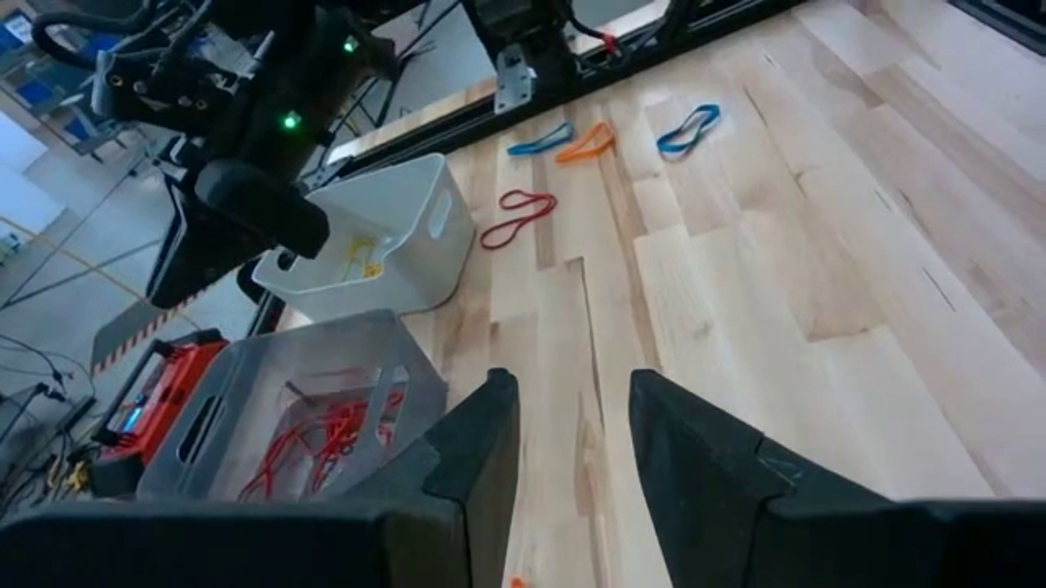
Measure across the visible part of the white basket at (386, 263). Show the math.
Physical size: about 22.0 cm
Edges: (259, 283), (471, 219)
Size in pixels = sqrt((471 - 259)^2 + (283 - 219)^2) = 221 px
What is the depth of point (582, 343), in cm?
39.3
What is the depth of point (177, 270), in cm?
30.9
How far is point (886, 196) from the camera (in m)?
0.363
